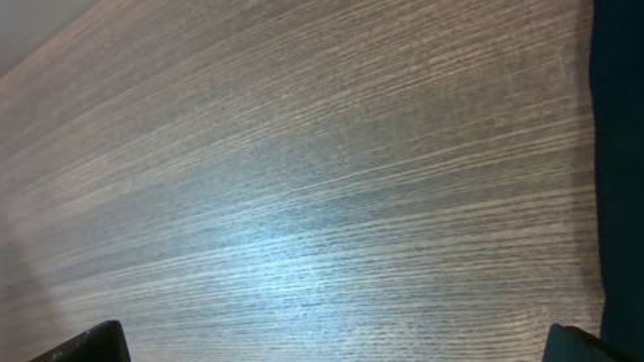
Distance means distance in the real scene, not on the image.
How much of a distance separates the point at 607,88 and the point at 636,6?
0.102 ft

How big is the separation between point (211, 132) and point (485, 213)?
6.92 inches

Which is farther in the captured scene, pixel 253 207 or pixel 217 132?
pixel 217 132

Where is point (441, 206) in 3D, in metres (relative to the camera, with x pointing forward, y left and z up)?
(0.190, -0.053, -0.011)

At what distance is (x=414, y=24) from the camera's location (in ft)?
0.681

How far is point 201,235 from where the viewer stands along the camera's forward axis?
0.273 metres

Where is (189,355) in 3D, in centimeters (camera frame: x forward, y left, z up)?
(26.6, 8.0, -10.6)

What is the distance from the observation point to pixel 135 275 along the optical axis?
0.304m

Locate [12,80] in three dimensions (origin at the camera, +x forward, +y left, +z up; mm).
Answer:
(452, 311, 101)

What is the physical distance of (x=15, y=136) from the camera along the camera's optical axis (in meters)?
0.434

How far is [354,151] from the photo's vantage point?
0.218 metres

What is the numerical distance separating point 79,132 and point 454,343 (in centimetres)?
33.6

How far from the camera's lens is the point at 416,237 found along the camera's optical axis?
0.637ft

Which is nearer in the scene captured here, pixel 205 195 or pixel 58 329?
pixel 205 195

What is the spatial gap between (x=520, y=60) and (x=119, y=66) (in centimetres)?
29.6

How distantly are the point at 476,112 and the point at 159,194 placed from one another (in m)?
0.214

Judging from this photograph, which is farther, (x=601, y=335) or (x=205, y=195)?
(x=205, y=195)

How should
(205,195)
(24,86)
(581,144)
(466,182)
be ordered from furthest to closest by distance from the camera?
(24,86), (205,195), (466,182), (581,144)

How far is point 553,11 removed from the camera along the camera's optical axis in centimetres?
17.3

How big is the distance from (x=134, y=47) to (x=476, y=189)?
0.281m

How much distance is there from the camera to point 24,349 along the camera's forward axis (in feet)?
1.233

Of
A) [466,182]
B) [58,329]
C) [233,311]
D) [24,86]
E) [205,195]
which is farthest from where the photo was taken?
[24,86]

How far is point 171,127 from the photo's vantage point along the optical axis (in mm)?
301
